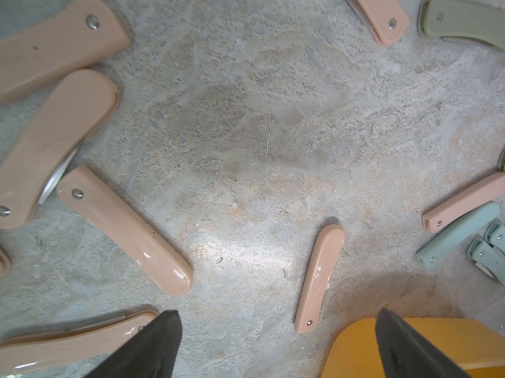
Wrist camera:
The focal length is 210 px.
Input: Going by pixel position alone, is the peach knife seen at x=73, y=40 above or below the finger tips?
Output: The peach knife seen at x=73, y=40 appears above the finger tips in the frame.
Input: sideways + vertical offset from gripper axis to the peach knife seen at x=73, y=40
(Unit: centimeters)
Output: You'd move 9.9 centimeters left and 10.6 centimeters up.
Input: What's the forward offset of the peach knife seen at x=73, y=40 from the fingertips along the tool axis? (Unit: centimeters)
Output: Roughly 6.1 centimeters ahead of the tips.
